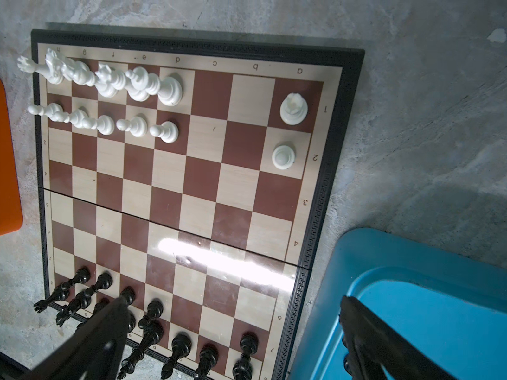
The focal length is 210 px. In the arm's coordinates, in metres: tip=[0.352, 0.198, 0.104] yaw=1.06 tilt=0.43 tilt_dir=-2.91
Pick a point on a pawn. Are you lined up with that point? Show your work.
Pawn: pixel (283, 157)
Spot straight below the gripper: (260, 239)
Error right in the image ≈ 0.016 m
Error up in the image ≈ 0.061 m
Image right, in the arm's axes = (cos(yaw), sin(yaw)) = (cos(1.06), sin(1.06)) = (0.489, 0.872)
Image up, in the arm's axes = (-sin(yaw), cos(yaw)) = (-0.872, 0.489)
Move = error right × image right + error up × image up = 0.016 × (0.489, 0.872) + 0.061 × (-0.872, 0.489) = (-0.045, 0.044) m
Target = tip + move = (0.352, 0.198) + (-0.045, 0.044) = (0.307, 0.242) m
Distance to move = √((-0.045)² + 0.044²) = 0.063 m
Lined up (within 0.02 m)? 0.063 ≥ 0.02, so no
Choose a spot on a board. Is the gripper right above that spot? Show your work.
Board: pixel (206, 184)
Spot straight below the gripper: (260, 239)
Error right in the image ≈ -0.044 m
Error up in the image ≈ 0.040 m
Image right, in the arm's axes = (cos(yaw), sin(yaw)) = (cos(1.06), sin(1.06)) = (0.489, 0.872)
Image up, in the arm's axes = (-sin(yaw), cos(yaw)) = (-0.872, 0.489)
Move = error right × image right + error up × image up = -0.044 × (0.489, 0.872) + 0.040 × (-0.872, 0.489) = (-0.056, -0.019) m
Target = tip + move = (0.352, 0.198) + (-0.056, -0.019) = (0.296, 0.179) m
Distance to move = √((-0.056)² + (-0.019)²) = 0.059 m
Lined up (within 0.02 m)? 0.059 ≥ 0.02, so no
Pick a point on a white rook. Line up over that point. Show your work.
White rook: pixel (293, 109)
Spot straight below the gripper: (260, 239)
Error right in the image ≈ 0.023 m
Error up in the image ≈ 0.091 m
Image right, in the arm's axes = (cos(yaw), sin(yaw)) = (cos(1.06), sin(1.06)) = (0.489, 0.872)
Image up, in the arm's axes = (-sin(yaw), cos(yaw)) = (-0.872, 0.489)
Move = error right × image right + error up × image up = 0.023 × (0.489, 0.872) + 0.091 × (-0.872, 0.489) = (-0.068, 0.065) m
Target = tip + move = (0.352, 0.198) + (-0.068, 0.065) = (0.284, 0.263) m
Distance to move = √((-0.068)² + 0.065²) = 0.094 m
Lined up before moving (within 0.02 m)? 0.094 ≥ 0.02, so no
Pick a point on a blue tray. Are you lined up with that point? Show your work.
Blue tray: pixel (446, 313)
Spot straight below the gripper: (260, 239)
Error right in the image ≈ 0.132 m
Error up in the image ≈ -0.043 m
Image right, in the arm's axes = (cos(yaw), sin(yaw)) = (cos(1.06), sin(1.06)) = (0.489, 0.872)
Image up, in the arm's axes = (-sin(yaw), cos(yaw)) = (-0.872, 0.489)
Move = error right × image right + error up × image up = 0.132 × (0.489, 0.872) + (-0.043) × (-0.872, 0.489) = (0.102, 0.094) m
Target = tip + move = (0.352, 0.198) + (0.102, 0.094) = (0.454, 0.292) m
Distance to move = √(0.102² + 0.094²) = 0.139 m
Lined up (within 0.02 m)? 0.139 ≥ 0.02, so no
